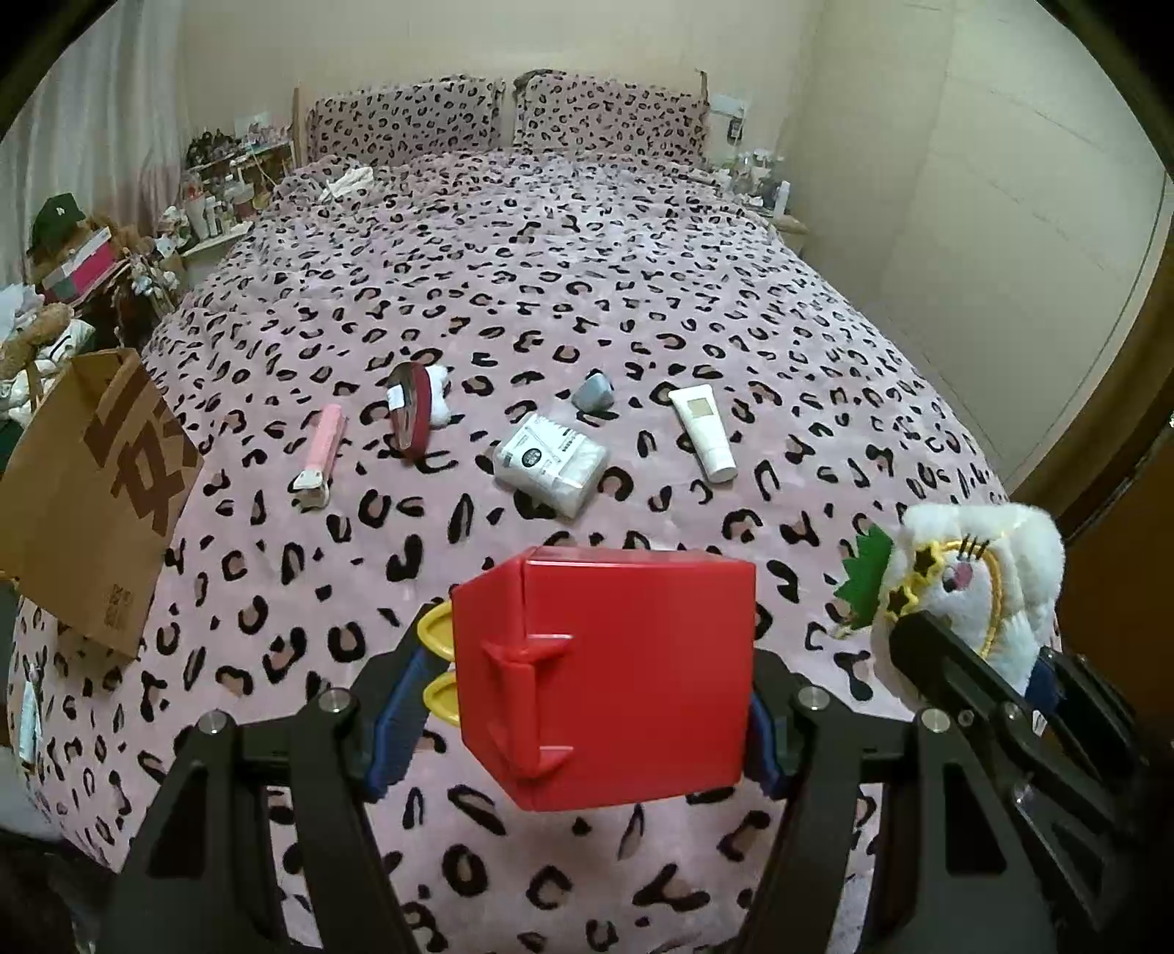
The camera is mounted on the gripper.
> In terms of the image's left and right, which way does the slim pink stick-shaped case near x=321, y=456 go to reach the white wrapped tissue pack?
Right
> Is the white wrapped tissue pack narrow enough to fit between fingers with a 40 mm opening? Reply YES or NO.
NO
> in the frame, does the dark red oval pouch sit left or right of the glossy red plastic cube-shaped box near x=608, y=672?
Left
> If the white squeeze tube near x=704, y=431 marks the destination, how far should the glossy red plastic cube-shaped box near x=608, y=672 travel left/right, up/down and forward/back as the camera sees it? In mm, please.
113 mm right, 86 mm up, 332 mm forward
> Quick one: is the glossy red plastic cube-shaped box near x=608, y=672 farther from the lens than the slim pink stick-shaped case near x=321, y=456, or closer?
Closer
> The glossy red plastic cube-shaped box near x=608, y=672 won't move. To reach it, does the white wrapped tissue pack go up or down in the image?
Down
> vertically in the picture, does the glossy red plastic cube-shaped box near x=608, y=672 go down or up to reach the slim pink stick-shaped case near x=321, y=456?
Up
